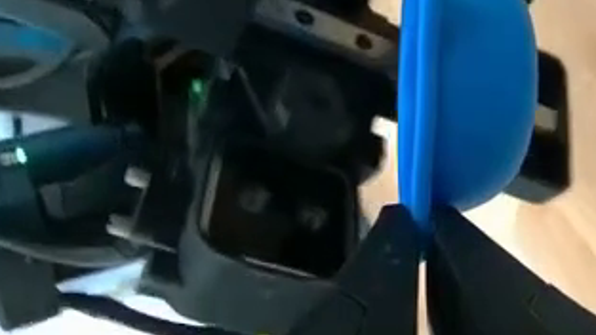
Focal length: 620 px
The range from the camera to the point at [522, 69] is 10.3 cm.
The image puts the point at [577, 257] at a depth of 30.9 cm.
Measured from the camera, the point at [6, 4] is 17.5 cm away.
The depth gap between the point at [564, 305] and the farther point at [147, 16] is 9.1 cm.
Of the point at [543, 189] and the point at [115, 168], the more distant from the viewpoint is the point at [115, 168].
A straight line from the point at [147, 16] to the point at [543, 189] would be 13.5 cm long.
